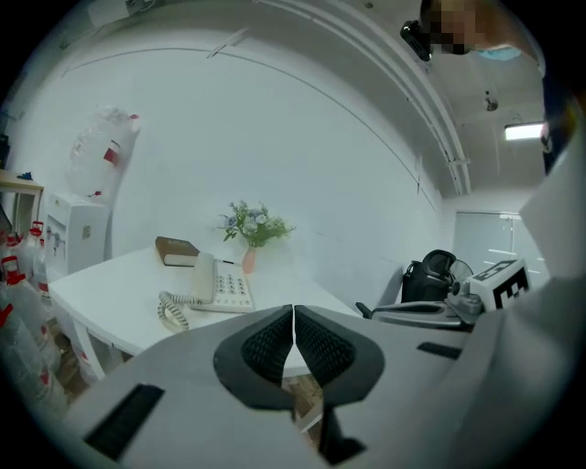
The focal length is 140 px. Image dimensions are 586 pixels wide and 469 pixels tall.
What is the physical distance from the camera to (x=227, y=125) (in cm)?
62.3

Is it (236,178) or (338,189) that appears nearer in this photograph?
(236,178)

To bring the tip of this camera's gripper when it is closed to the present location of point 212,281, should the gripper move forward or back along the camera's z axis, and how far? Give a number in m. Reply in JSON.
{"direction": "forward", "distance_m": 0.197}

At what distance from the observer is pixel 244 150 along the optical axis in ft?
2.211

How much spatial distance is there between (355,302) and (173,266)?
1269 millimetres

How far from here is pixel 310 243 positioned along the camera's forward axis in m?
0.863

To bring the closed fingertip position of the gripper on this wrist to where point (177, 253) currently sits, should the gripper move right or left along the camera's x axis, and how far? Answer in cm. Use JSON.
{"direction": "left", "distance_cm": 41.9}

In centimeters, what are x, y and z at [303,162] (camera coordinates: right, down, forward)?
(7.1, -45.5, 80.0)

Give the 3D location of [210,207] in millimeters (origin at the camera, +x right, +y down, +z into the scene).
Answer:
(-420, -145, 643)

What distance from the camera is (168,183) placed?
550 millimetres

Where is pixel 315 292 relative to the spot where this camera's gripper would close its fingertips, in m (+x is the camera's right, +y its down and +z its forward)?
(0.108, 0.231, 0.543)

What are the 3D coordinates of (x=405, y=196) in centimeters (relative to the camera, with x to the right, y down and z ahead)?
(123.8, -43.0, 123.9)

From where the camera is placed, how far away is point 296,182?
31.33 inches

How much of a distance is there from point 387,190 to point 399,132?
0.944 m

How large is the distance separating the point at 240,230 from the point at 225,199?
0.246m

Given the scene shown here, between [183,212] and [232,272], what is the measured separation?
46.8 centimetres

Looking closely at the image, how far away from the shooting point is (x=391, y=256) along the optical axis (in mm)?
1201

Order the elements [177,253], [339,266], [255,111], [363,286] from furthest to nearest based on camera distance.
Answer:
[363,286] > [339,266] > [255,111] > [177,253]

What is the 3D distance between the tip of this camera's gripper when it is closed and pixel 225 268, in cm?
38.0

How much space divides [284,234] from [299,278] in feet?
1.096

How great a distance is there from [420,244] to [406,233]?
1.762 ft

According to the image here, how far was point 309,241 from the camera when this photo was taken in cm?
85.7

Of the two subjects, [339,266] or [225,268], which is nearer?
[225,268]

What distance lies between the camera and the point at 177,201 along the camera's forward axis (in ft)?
1.895

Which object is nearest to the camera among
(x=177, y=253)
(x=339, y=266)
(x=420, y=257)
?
(x=177, y=253)

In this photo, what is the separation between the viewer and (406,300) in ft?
4.059

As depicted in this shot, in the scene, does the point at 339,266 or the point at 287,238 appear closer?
the point at 287,238
